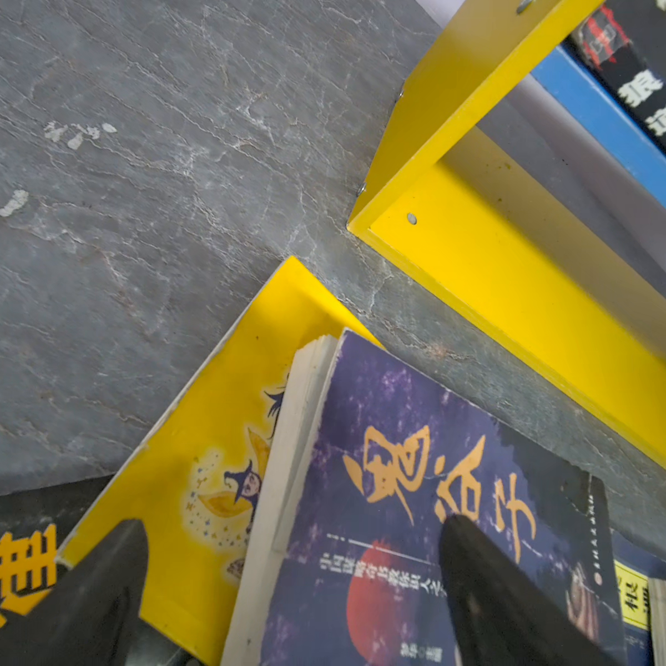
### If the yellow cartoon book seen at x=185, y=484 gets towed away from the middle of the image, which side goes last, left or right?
right

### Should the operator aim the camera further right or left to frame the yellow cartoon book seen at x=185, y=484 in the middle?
left

